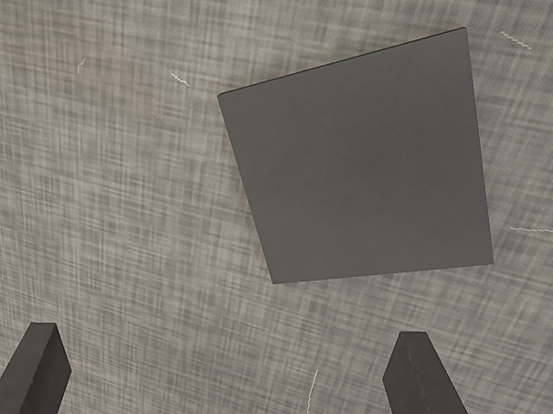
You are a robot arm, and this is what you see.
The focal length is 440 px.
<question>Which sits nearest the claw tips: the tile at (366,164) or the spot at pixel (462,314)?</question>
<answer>The tile at (366,164).</answer>
